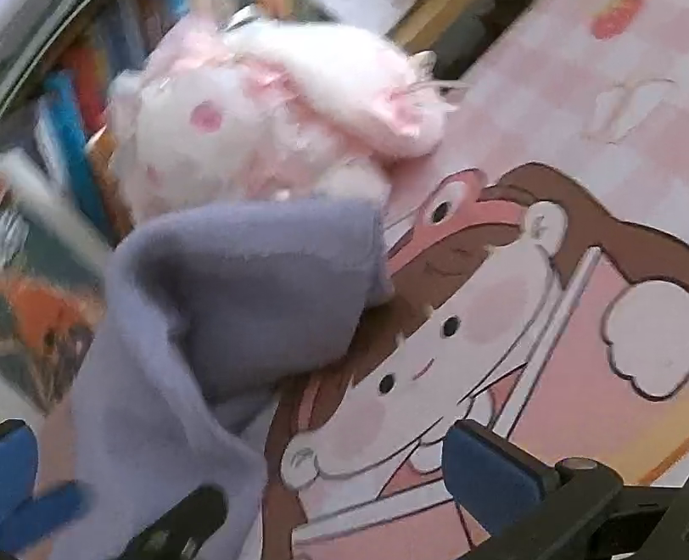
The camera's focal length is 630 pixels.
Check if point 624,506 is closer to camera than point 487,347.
yes
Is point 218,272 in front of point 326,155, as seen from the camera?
yes
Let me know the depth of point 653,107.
Looks like 9.1 inches.
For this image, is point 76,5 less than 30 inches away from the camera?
yes
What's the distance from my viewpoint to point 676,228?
Roughly 7.4 inches from the viewpoint.
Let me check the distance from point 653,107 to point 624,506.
approx 7.9 inches
